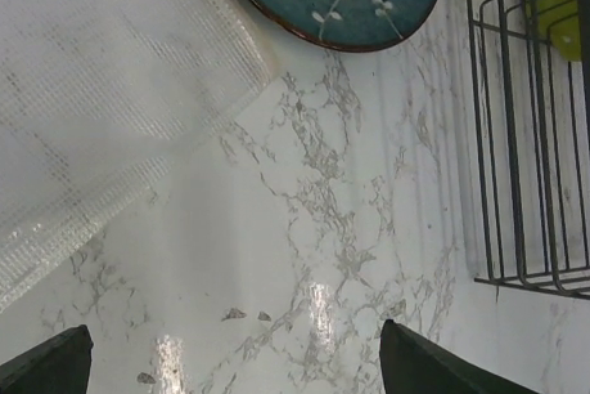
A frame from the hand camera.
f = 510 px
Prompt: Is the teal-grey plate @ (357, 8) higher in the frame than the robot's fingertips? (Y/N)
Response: Y.

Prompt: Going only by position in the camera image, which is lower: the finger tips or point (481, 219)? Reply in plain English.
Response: In the camera image, the finger tips appear lower than point (481, 219).

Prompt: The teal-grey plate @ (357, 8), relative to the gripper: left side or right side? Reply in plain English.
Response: The lateral correction needed for the teal-grey plate @ (357, 8) is to the right.

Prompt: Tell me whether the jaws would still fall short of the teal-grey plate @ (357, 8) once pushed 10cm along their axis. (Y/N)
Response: Y

